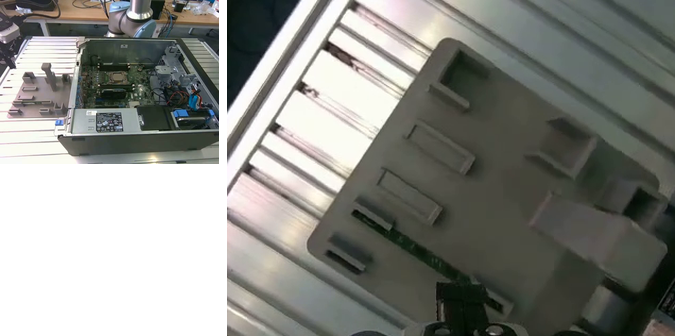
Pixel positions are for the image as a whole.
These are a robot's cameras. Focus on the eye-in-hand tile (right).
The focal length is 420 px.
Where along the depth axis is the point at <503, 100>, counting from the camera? around 33.9 cm
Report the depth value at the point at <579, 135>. around 31.9 cm
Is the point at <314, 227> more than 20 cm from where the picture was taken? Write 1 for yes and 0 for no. 1
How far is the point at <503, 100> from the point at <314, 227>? around 18.4 cm
